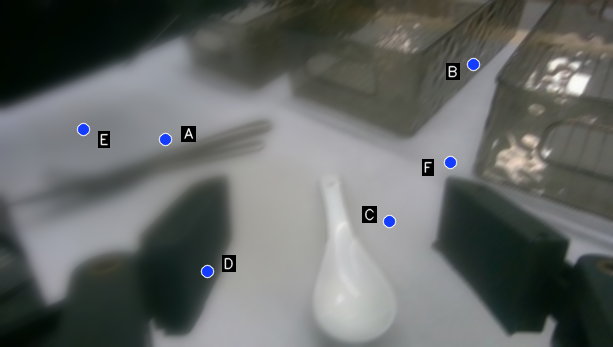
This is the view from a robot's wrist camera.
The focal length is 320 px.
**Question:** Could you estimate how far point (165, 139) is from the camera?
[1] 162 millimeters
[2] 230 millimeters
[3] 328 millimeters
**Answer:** 3

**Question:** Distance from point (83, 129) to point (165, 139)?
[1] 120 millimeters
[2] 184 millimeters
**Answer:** 1

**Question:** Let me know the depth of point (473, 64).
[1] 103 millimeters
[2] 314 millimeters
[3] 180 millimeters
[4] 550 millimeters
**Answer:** 2

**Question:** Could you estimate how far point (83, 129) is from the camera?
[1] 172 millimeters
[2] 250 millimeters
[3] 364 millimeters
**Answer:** 3

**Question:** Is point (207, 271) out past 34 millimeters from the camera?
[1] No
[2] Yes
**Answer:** 2

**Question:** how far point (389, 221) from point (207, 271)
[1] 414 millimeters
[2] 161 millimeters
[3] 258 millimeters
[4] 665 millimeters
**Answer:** 2

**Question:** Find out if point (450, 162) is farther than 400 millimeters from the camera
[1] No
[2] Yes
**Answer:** 1

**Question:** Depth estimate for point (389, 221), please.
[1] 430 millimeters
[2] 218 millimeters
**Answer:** 2

